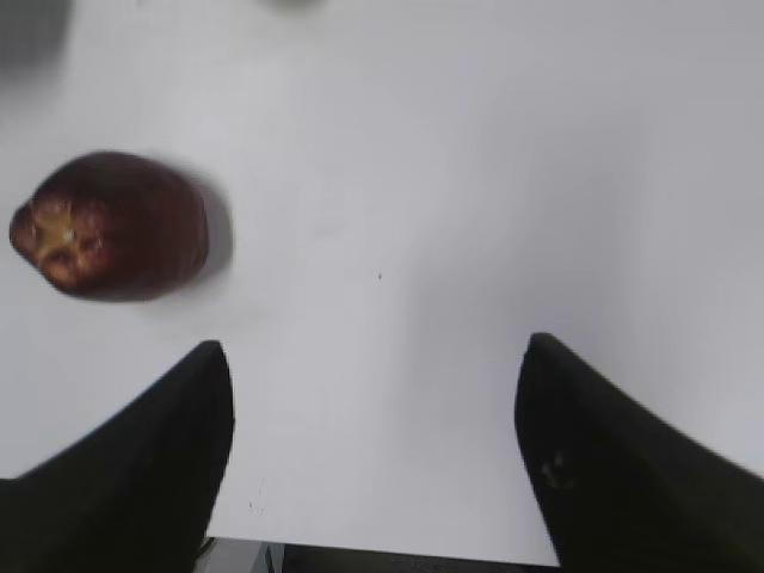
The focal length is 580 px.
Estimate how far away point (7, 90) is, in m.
0.303
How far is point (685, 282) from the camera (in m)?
0.311
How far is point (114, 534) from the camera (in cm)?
6.9
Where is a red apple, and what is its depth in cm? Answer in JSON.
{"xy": [110, 225], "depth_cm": 24.4}
